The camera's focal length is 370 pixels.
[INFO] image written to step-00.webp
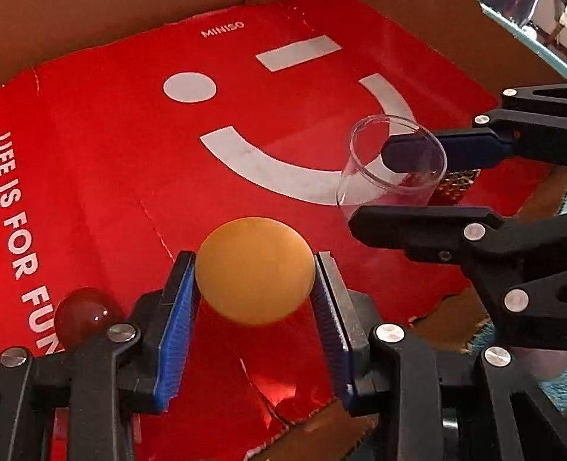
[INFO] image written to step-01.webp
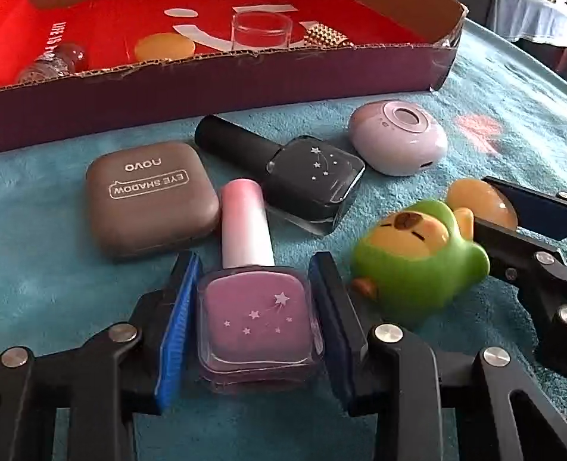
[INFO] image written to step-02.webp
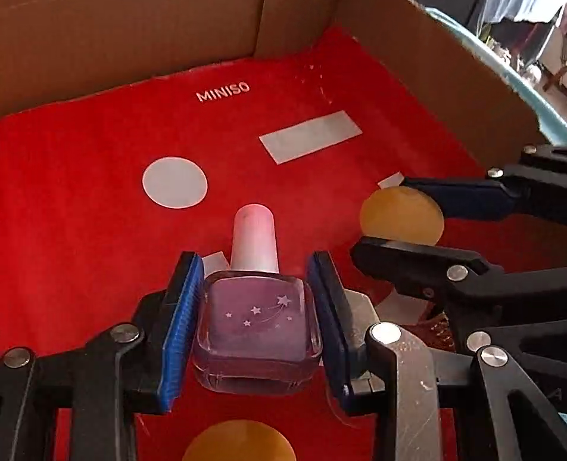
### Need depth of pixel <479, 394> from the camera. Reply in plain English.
Pixel <479, 394> appears at a camera distance of 2.6in.

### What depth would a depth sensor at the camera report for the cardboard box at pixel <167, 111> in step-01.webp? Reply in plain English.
The photo places the cardboard box at pixel <167, 111> in step-01.webp at a depth of 6.8in.

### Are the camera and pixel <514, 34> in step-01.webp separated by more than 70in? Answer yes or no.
no

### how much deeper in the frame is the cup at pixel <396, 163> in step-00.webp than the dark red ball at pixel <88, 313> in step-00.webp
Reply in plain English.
Measured from the camera, the cup at pixel <396, 163> in step-00.webp sits behind the dark red ball at pixel <88, 313> in step-00.webp by 2.0in.

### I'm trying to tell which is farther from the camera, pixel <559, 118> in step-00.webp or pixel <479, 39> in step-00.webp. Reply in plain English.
In terms of distance to the camera, between pixel <559, 118> in step-00.webp and pixel <479, 39> in step-00.webp the larger belongs to pixel <479, 39> in step-00.webp.

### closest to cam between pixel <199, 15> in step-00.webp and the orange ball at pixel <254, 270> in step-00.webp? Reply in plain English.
Between pixel <199, 15> in step-00.webp and the orange ball at pixel <254, 270> in step-00.webp, the one more in the foreground is the orange ball at pixel <254, 270> in step-00.webp.

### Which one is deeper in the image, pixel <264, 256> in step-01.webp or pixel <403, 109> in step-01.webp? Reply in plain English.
Between pixel <403, 109> in step-01.webp and pixel <264, 256> in step-01.webp, the more distant from the lens is pixel <403, 109> in step-01.webp.

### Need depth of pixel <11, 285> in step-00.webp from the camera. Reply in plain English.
The range from the camera to pixel <11, 285> in step-00.webp is 4.9in.

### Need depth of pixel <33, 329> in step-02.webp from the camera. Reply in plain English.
Relative to the camera, pixel <33, 329> in step-02.webp sits at a depth of 4.7in.

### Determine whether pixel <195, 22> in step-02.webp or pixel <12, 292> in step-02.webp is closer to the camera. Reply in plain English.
Comparing pixel <195, 22> in step-02.webp and pixel <12, 292> in step-02.webp, the smaller distance from the camera belongs to pixel <12, 292> in step-02.webp.

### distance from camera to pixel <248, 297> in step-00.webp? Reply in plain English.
The photo places pixel <248, 297> in step-00.webp at a depth of 4.2in.

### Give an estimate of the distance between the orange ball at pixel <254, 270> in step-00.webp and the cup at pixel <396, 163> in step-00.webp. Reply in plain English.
The Euclidean distance from the orange ball at pixel <254, 270> in step-00.webp to the cup at pixel <396, 163> in step-00.webp measures 3.4in.

